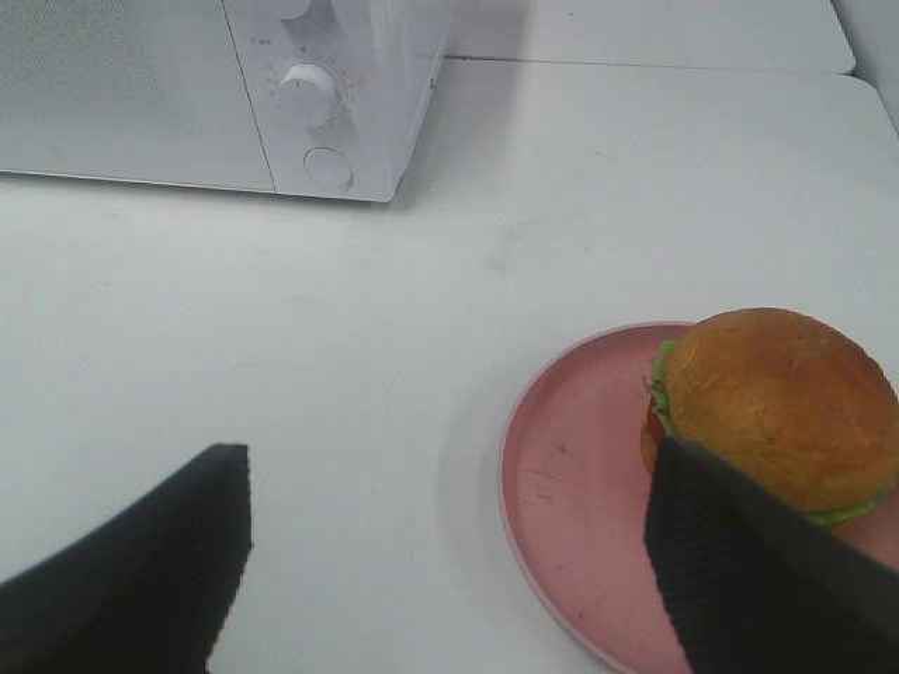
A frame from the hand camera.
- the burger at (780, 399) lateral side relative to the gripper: right
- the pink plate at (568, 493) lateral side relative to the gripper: right
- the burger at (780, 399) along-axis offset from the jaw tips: 16 centimetres
